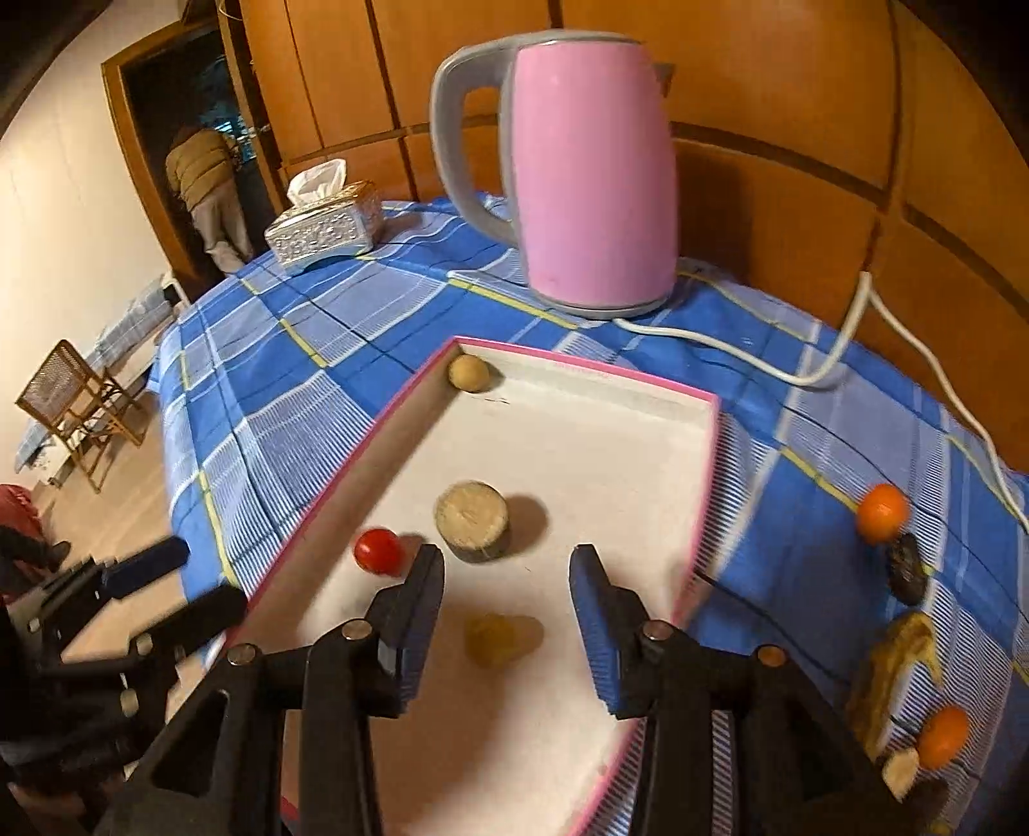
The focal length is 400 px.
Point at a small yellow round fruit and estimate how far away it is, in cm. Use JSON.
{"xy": [469, 373], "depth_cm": 26.9}
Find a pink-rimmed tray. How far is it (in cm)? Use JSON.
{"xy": [598, 454], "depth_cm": 23.3}
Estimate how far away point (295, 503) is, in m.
0.241
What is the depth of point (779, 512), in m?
0.193
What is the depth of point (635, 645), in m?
0.074
